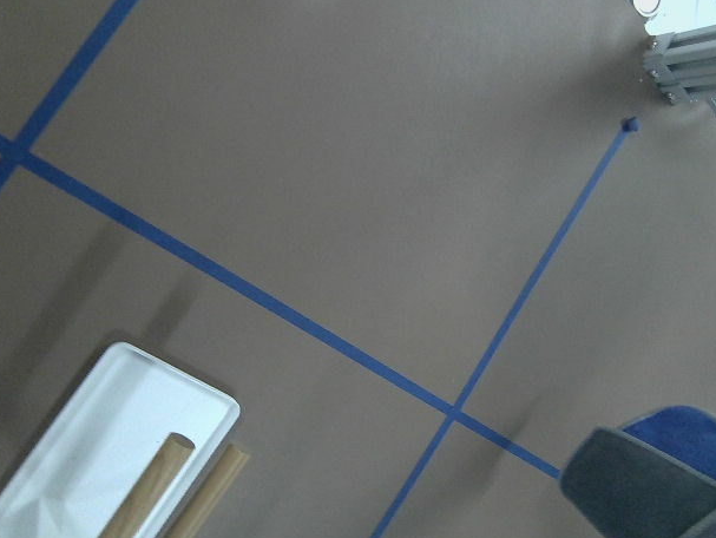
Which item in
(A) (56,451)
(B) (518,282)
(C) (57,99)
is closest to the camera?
(C) (57,99)

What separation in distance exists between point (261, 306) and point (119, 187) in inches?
5.04

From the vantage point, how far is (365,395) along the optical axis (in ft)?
1.524

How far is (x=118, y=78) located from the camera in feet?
1.147

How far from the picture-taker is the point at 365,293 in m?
0.448

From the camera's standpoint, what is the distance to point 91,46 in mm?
340

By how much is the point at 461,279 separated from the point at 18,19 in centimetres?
36.8

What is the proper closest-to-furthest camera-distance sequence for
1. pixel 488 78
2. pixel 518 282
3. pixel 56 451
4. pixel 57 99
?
pixel 57 99
pixel 56 451
pixel 488 78
pixel 518 282

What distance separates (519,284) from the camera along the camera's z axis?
20.17 inches

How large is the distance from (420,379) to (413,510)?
12.9 centimetres

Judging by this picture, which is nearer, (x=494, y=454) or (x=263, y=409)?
(x=263, y=409)

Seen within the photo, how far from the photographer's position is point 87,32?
0.339m

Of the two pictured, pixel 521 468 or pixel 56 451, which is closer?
pixel 56 451

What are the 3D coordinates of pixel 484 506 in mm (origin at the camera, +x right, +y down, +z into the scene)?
(126, 237, 544)

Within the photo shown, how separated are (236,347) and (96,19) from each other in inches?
9.26

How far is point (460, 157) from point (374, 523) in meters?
0.332

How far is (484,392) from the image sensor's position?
518mm

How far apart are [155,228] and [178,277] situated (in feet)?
0.124

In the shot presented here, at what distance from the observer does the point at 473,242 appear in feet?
1.584

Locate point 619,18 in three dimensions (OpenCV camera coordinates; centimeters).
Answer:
(24.1, -23.1, 50.5)

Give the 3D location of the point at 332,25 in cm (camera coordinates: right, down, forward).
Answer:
(-1.9, -17.6, 39.9)

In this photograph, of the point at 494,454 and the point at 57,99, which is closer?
the point at 57,99

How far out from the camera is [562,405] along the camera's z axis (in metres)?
0.564
